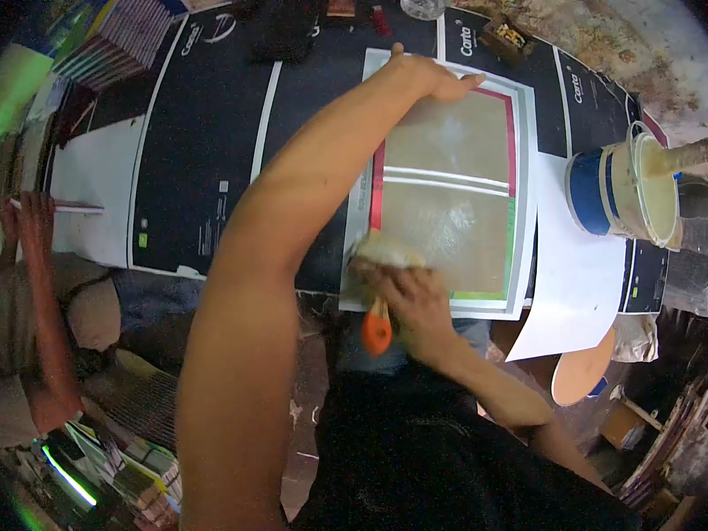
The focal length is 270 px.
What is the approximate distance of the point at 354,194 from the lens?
39.7 cm

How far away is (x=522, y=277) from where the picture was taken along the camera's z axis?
0.409 m

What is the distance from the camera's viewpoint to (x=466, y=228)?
384mm

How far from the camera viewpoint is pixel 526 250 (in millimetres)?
402

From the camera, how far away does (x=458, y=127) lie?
36.4 centimetres

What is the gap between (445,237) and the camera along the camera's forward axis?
385 mm

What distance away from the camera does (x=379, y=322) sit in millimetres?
247

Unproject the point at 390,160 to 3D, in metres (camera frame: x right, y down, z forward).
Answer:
(0.053, -0.154, 0.375)

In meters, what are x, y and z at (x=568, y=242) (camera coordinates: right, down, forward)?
(0.410, -0.044, 0.400)

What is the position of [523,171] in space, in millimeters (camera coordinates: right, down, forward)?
(294, -164, 383)

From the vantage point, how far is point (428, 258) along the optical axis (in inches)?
15.31

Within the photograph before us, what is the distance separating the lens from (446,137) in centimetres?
36.6
